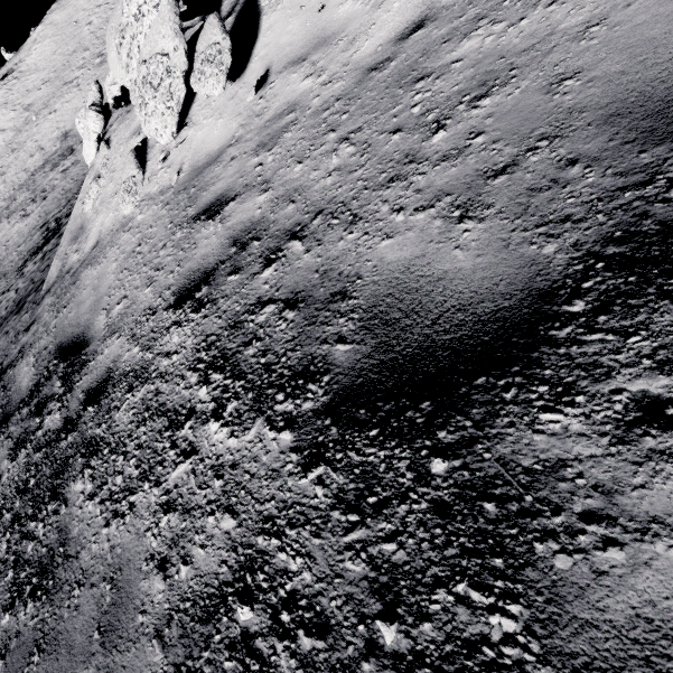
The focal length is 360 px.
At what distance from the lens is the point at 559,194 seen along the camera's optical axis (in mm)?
1459

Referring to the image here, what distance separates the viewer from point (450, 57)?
242 cm

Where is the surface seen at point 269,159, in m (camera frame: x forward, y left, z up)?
(3.32, 0.61, 1.62)

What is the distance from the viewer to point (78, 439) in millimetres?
3016

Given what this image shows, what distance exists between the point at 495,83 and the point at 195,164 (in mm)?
3712

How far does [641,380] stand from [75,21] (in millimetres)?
77638

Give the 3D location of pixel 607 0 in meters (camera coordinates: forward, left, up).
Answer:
(1.84, -1.39, 1.72)

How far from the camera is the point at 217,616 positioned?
1444mm

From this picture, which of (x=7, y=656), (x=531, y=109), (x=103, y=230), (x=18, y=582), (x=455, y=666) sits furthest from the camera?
(x=103, y=230)

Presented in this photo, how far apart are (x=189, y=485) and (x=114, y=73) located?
23.9ft

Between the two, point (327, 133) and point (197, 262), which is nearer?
point (327, 133)

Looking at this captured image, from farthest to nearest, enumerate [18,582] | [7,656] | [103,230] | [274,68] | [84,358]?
[103,230], [274,68], [84,358], [18,582], [7,656]

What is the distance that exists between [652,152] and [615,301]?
652 mm

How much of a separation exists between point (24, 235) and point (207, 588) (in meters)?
40.1

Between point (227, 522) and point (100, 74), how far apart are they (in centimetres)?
5668

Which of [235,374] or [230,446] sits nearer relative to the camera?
[230,446]

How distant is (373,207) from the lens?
6.92ft

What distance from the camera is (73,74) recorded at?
1836 inches

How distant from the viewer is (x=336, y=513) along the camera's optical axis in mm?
1337

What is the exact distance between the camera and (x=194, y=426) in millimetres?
2102

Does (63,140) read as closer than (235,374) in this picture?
No

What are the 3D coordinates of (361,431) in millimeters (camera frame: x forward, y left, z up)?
(1445, -101, -387)

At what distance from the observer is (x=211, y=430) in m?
1.99
